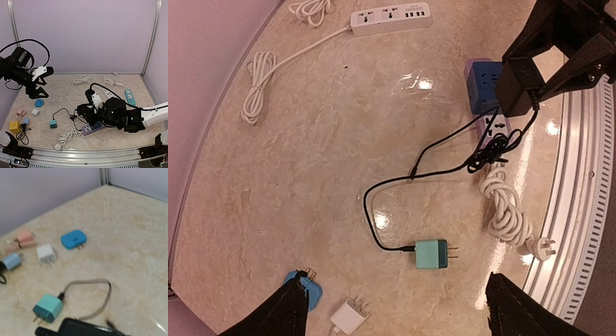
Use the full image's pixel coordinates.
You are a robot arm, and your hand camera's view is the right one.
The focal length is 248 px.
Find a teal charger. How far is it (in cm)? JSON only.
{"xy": [431, 253], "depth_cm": 32.8}
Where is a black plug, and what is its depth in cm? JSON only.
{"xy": [514, 90], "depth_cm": 17.7}
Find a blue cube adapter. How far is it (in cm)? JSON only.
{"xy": [482, 84], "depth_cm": 30.3}
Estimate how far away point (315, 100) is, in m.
0.43
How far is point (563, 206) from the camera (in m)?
0.33
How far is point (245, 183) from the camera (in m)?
0.42
